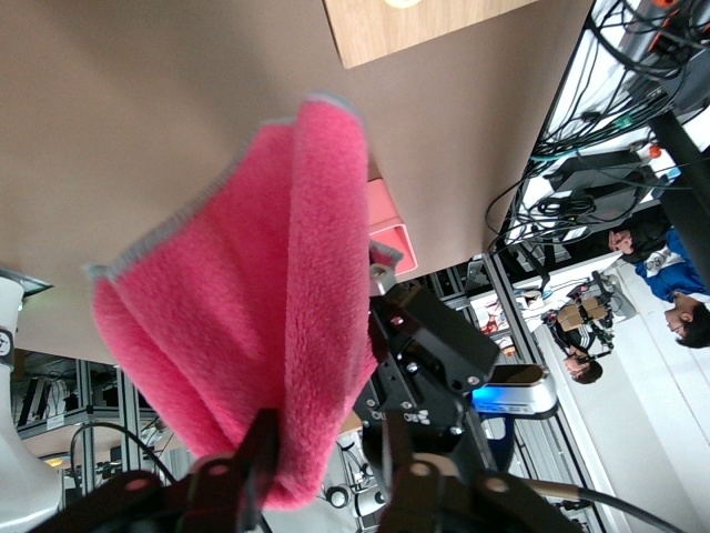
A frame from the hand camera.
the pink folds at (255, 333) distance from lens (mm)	169
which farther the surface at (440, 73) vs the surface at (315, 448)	surface at (440, 73)
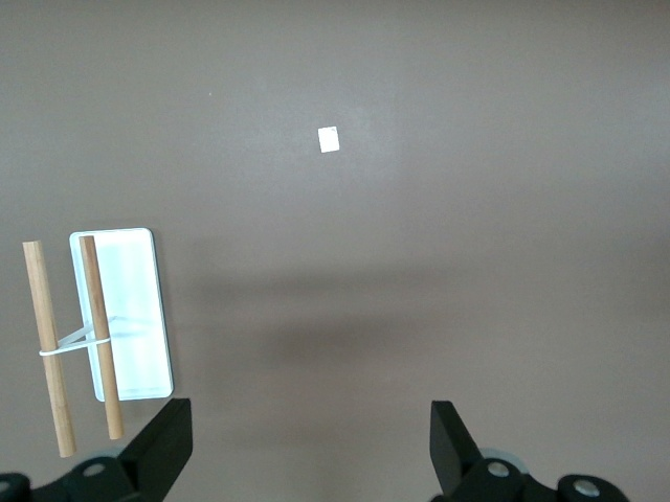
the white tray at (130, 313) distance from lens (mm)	550
